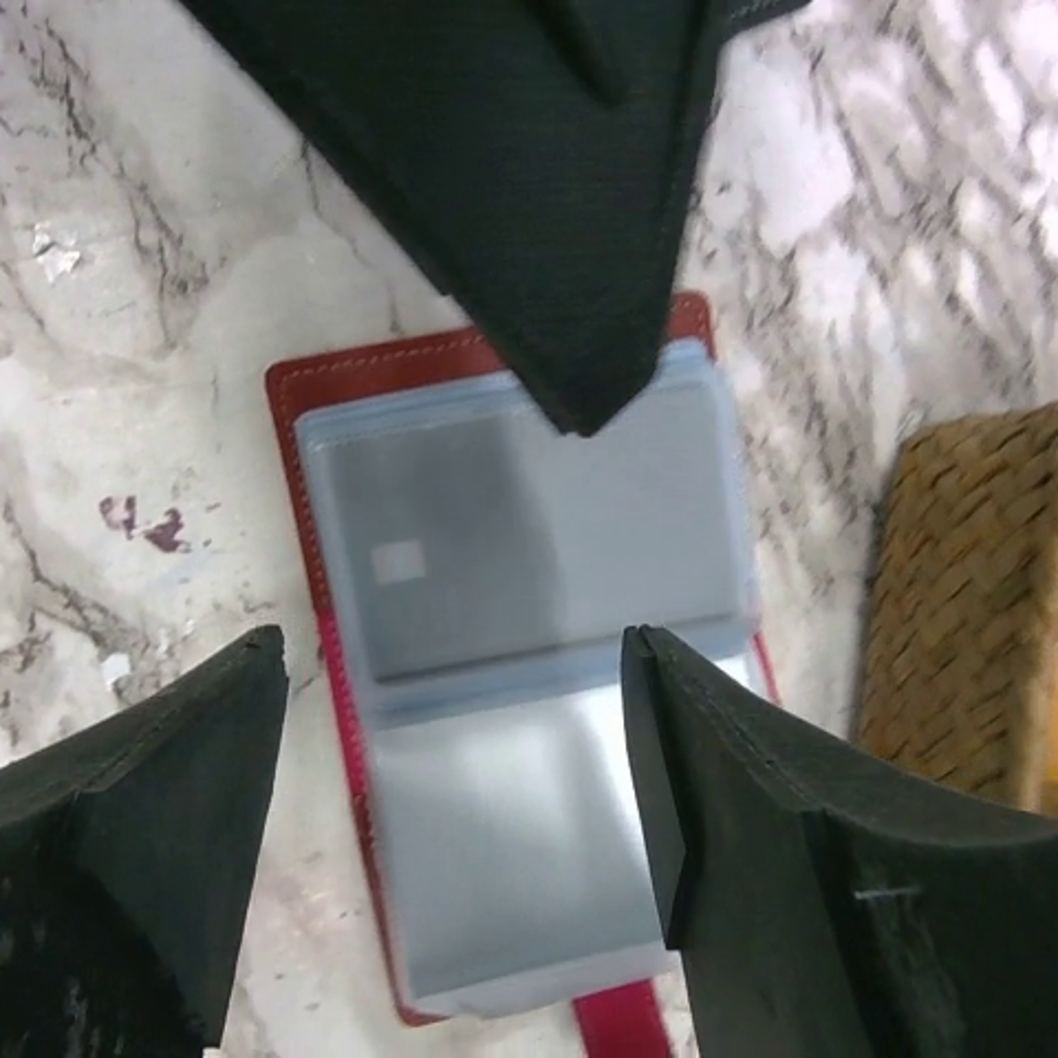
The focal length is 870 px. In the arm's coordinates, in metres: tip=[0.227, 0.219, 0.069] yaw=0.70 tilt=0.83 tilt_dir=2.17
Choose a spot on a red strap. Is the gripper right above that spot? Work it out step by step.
Red strap: pixel (620, 1019)
Spot straight below the gripper: (445, 616)
Offset right in the picture ~ 0.042 m
Offset up in the picture ~ -0.105 m
Picture right, in the arm's axes = (cos(yaw), sin(yaw)) = (cos(0.70), sin(0.70)) = (0.765, 0.644)
Picture up, in the arm's axes = (-sin(yaw), cos(yaw)) = (-0.644, 0.765)
Move = offset right * picture right + offset up * picture up = 0.042 * (0.765, 0.644) + (-0.105) * (-0.644, 0.765) = (0.100, -0.053) m
Goal = tip + move = (0.227, 0.219) + (0.100, -0.053) = (0.327, 0.166) m
Length of the move = sqrt(0.100**2 + (-0.053)**2) = 0.113 m
Lined up (within 0.02 m)? 0.113 >= 0.02, so no
